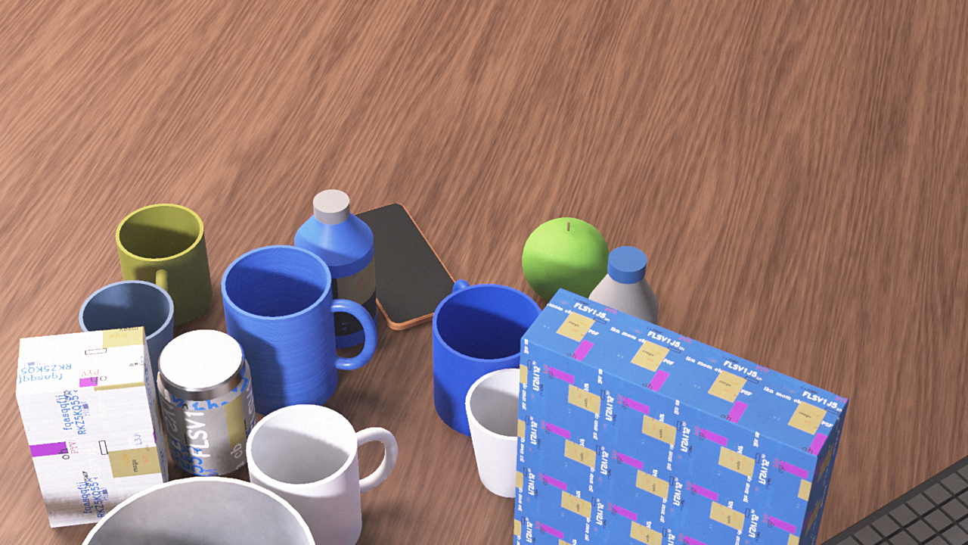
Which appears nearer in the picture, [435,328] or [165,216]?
[435,328]

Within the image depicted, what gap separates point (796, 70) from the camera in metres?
1.751

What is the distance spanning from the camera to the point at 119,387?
1200 millimetres

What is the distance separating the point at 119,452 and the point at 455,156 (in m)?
0.527

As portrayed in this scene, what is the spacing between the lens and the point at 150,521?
1216 millimetres

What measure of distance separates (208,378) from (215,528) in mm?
115

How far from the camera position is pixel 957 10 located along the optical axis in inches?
72.31

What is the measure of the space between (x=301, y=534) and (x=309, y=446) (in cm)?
11.7

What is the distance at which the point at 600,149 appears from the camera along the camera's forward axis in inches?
64.89

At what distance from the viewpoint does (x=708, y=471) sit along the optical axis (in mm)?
1047

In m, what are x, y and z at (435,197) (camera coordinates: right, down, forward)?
(-0.046, -0.072, 1.591)

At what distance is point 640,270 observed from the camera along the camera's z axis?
1.280 metres

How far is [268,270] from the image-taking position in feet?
4.526

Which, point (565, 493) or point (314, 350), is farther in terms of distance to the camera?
point (314, 350)

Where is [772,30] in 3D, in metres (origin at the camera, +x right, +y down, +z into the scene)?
(0.315, -0.264, 1.805)

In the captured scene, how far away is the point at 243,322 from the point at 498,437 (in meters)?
0.227

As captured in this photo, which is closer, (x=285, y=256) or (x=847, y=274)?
(x=285, y=256)

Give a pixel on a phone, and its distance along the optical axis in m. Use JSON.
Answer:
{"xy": [404, 268], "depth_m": 1.504}
